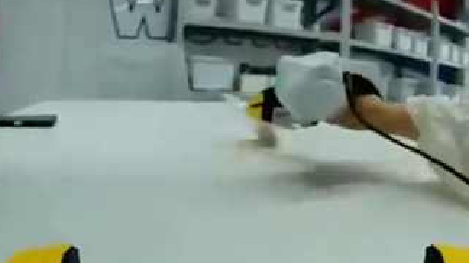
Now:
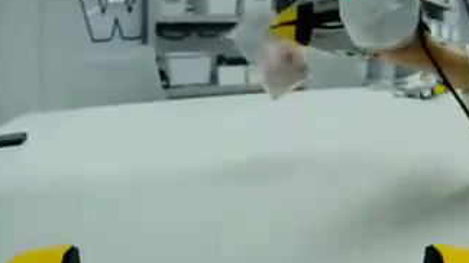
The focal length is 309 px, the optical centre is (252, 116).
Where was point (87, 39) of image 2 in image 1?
[113, 35]
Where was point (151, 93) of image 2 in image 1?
[174, 93]
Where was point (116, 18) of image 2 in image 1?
[144, 16]
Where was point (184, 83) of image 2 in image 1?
[206, 87]
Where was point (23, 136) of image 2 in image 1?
[53, 118]
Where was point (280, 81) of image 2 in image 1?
moved
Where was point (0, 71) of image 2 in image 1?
[22, 56]
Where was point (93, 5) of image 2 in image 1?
[121, 1]
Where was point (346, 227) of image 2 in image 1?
[417, 224]
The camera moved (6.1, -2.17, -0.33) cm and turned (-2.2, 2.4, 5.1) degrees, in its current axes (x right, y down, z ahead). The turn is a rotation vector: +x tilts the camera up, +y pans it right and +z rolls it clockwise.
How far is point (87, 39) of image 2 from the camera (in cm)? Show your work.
In image 1: (113, 35)
Lens distortion: too large to triangulate
Depth ≈ 244.4 cm
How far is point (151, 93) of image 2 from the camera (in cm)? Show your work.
In image 1: (174, 93)
Lens distortion: small
Corrected for the turn = (174, 93) rotated by (2.2, -2.4, -5.1) degrees = (158, 88)
Parallax in x = 158 - 151 = 7 px, too small to triangulate
Depth ≈ 151.3 cm
